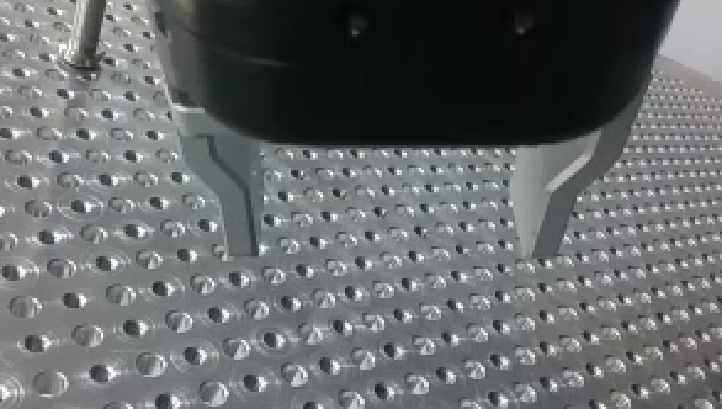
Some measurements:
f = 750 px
1. Point [117, 378] — depth (centimeters)? A rough figure will do.
~21 centimetres.
2. I'm checking: point [203, 368] further than 40 centimetres from the camera? Reply YES or NO.
NO.
3. Report the depth value at point [62, 1]. I need it in centimeters. A rough figure will do.
~37 centimetres.
4. Which of these two is further from the camera: point [82, 336], point [560, 405]?
Point [560, 405].
